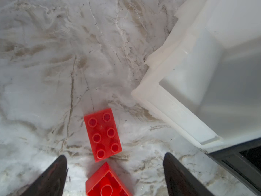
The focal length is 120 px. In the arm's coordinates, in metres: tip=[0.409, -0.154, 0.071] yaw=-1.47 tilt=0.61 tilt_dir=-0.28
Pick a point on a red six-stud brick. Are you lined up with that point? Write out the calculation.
Red six-stud brick: at (102, 134)
Where the gripper would land if lowered vertically: (103, 146)
Gap right in the picture ≈ -0.001 m
Gap up in the picture ≈ 0.012 m
Picture right, in the arm's axes = (cos(yaw), sin(yaw)) = (cos(-1.47), sin(-1.47)) = (0.101, -0.995)
Picture up, in the arm's axes = (-sin(yaw), cos(yaw)) = (0.995, 0.101)
Move = gap right × picture right + gap up × picture up = -0.001 × (0.101, -0.995) + 0.012 × (0.995, 0.101) = (0.012, 0.002) m
New position = tip + move = (0.409, -0.154) + (0.012, 0.002) = (0.421, -0.152) m
Distance to move = √(0.012² + 0.002²) = 0.012 m
Lined up (within 0.02 m)? 0.012 < 0.02, so yes
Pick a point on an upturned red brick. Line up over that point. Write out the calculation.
Upturned red brick: at (106, 181)
Where the gripper would land if lowered vertically: (103, 146)
Gap right in the picture ≈ 0.004 m
Gap up in the picture ≈ -0.033 m
Picture right, in the arm's axes = (cos(yaw), sin(yaw)) = (cos(-1.47), sin(-1.47)) = (0.101, -0.995)
Picture up, in the arm's axes = (-sin(yaw), cos(yaw)) = (0.995, 0.101)
Move = gap right × picture right + gap up × picture up = 0.004 × (0.101, -0.995) + (-0.033) × (0.995, 0.101) = (-0.032, -0.007) m
New position = tip + move = (0.409, -0.154) + (-0.032, -0.007) = (0.377, -0.161) m
Distance to move = √((-0.032)² + (-0.007)²) = 0.033 m
Already lined up (within 0.02 m)? 0.033 ≥ 0.02, so no
